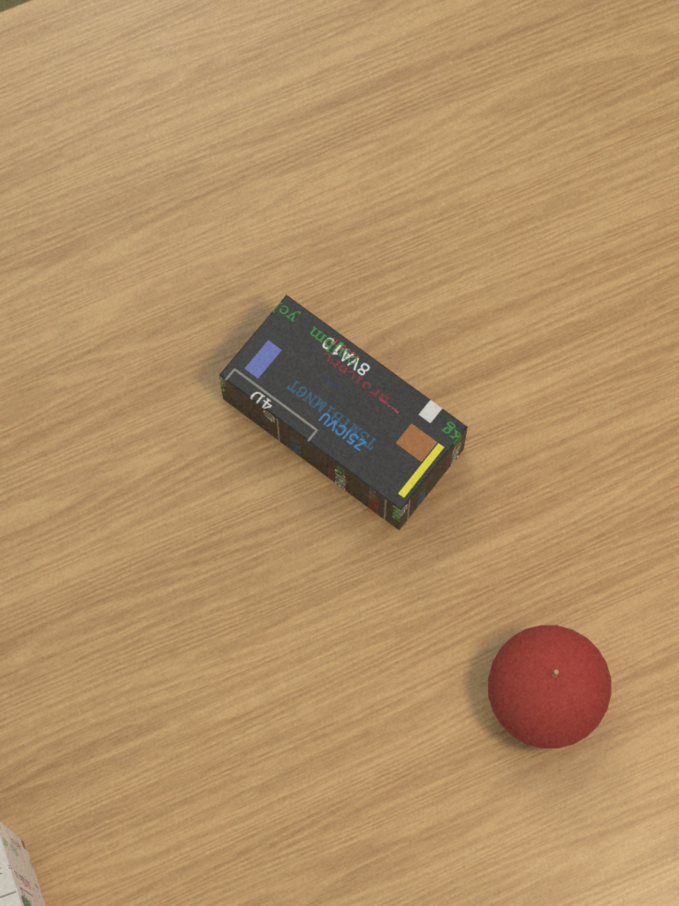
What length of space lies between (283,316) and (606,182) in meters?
0.236

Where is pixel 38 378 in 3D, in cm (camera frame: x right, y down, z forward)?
(-18.6, -4.6, 132.0)

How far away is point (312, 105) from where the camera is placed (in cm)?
137.4

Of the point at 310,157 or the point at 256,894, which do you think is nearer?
the point at 256,894

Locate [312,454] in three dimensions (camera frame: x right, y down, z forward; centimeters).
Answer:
(-1.6, 0.1, 127.8)

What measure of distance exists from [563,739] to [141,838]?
0.251 m

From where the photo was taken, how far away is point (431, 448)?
4.123 ft

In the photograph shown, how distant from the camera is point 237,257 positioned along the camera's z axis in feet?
4.407

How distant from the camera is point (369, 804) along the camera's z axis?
124.2 cm

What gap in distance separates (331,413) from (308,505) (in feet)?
0.214

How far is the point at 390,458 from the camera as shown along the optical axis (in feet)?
4.117

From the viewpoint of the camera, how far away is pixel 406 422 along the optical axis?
1262 millimetres

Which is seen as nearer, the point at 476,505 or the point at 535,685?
the point at 535,685

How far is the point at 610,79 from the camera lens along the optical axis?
1.379 meters

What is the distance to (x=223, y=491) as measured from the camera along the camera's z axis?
4.259 ft

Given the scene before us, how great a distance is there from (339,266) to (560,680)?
31.0cm

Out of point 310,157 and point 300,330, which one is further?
point 310,157
